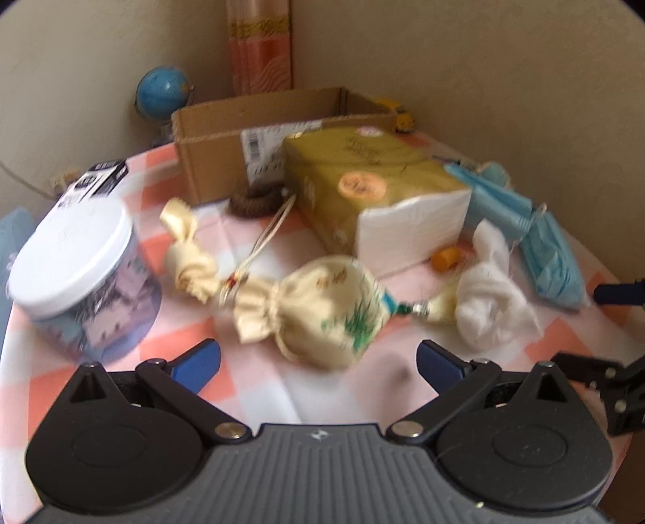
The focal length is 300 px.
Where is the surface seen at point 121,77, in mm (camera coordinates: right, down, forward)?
(-754, -742, 778)

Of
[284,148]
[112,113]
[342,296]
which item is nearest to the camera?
[342,296]

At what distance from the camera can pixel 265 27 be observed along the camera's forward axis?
0.62 m

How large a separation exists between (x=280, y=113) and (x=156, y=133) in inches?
35.32

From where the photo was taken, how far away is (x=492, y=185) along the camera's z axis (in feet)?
0.68

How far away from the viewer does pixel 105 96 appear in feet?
2.60

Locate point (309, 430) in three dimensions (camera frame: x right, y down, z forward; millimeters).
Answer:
(-2, 36, 61)

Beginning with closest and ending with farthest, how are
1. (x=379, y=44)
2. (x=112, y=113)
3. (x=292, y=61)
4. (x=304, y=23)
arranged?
1. (x=379, y=44)
2. (x=304, y=23)
3. (x=292, y=61)
4. (x=112, y=113)

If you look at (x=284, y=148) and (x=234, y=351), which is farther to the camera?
(x=284, y=148)

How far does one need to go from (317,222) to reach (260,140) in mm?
96

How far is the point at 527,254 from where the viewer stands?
0.677 feet

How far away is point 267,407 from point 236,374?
2.7 cm

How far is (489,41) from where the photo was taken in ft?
0.82

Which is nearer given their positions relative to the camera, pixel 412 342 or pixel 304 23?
pixel 412 342

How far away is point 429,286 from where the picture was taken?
0.20m

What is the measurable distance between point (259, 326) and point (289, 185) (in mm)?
154

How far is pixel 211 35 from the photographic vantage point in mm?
846

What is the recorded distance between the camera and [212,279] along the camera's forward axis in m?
0.18

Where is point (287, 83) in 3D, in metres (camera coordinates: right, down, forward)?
(-0.096, -0.571, 0.780)

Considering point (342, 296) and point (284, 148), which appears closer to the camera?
point (342, 296)

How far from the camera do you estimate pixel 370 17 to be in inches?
15.96

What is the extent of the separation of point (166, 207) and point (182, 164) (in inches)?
2.53

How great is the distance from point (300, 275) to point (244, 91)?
2.691 ft
